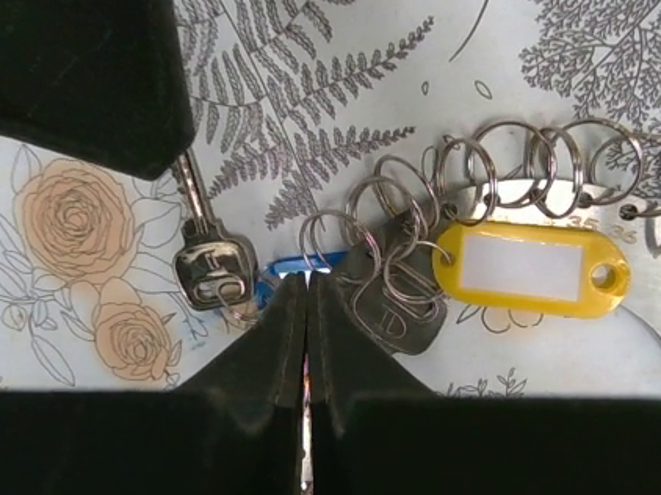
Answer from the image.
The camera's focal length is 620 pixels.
If I put my fingers on the left side of the silver key seen at column 216, row 262, from the camera's view, are they between the silver key seen at column 216, row 262 and the yellow-tagged key seen at column 523, row 267? Answer: no
In the camera image, is it false that the yellow-tagged key seen at column 523, row 267 isn't on the silver key seen at column 216, row 262's right? Answer: yes
